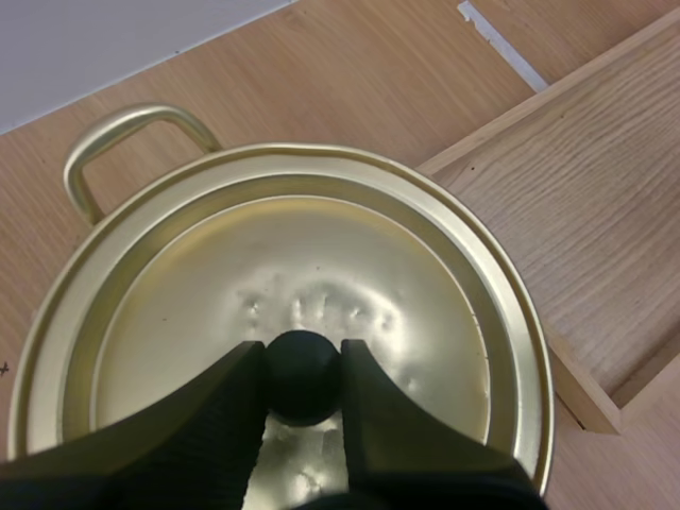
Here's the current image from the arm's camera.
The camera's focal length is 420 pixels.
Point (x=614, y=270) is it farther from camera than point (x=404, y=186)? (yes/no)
Yes.
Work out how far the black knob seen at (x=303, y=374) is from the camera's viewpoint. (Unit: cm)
11.3 centimeters.
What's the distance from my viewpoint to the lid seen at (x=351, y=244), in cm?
15.0 centimeters.
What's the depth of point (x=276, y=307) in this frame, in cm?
13.9 centimeters.
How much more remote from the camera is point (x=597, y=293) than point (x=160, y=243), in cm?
8.1 centimeters.
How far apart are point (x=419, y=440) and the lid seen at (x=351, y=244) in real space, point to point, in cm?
9.3 centimeters.
